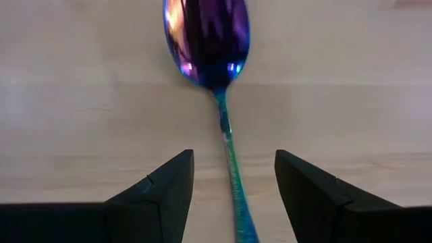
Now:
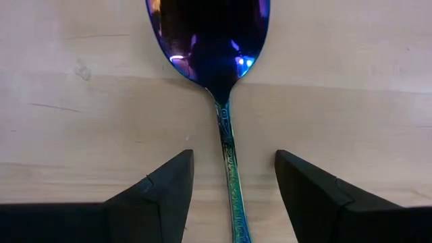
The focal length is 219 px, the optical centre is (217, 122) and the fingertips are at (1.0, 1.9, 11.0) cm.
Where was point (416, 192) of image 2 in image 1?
[375, 163]
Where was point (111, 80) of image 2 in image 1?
[136, 86]
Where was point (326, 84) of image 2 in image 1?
[296, 83]
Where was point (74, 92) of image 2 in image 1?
[109, 96]
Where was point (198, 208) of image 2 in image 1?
[205, 186]
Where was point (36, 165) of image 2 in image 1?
[77, 156]
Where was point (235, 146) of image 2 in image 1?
[232, 135]
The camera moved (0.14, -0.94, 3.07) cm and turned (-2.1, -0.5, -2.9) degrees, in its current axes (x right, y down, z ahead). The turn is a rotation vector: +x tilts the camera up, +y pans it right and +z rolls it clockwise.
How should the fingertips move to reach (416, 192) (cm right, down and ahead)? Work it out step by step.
Same point in image 1: (375, 163)
Lens distortion: small
Corrected for the turn = (375, 163) rotated by (2.1, 0.5, 2.9) degrees = (375, 163)
Parallax in x = 375 - 416 = -41 px
Pixels from centre = 375 - 217 = 158 px
Depth = (focal length · move right - pixels from centre · move ahead) / parallax = (219 · 0.14 - 158 · 3.07) / (-41) = (30.66 - 485.06) / (-41) = -454.4 / (-41) = 11.1 cm
Right of the camera = (x - centre x) · depth / focal length = (416 - 217) · 11.1 / 219 = 10.1 cm
Down from the camera = (y - centre y) · depth / focal length = (192 - 122) · 11.1 / 219 = 3.5 cm
From the fingertips = (right, down, depth) - fingertips = (10.1, 3.5, 11.1) - (1.0, 1.9, 11.0) = (9.1, 1.6, 0.1) cm
Would the fingertips close on that exact spot? no
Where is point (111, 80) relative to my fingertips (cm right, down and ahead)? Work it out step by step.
Same point in image 1: (136, 86)
Lens distortion: small
Corrected for the turn = (136, 86) rotated by (2.1, 0.5, 2.9) degrees = (140, 74)
Parallax in x = 140 - 111 = 29 px
Pixels from centre = 140 - 217 = -77 px
Depth = (focal length · move right - pixels from centre · move ahead) / parallax = (219 · 0.14 - (-77) · 3.07) / 29 = (30.66 - (-236.39)) / 29 = 267.05 / 29 = 9.2 cm
Right of the camera = (x - centre x) · depth / focal length = (111 - 217) · 9.2 / 219 = -4.5 cm
Down from the camera = (y - centre y) · depth / focal length = (80 - 122) · 9.2 / 219 = -1.8 cm
From the fingertips = (right, down, depth) - fingertips = (-4.5, -1.8, 9.2) - (1.0, 1.9, 11.0) = (-5.5, -3.7, -1.8) cm
Would the fingertips close on that exact spot? no
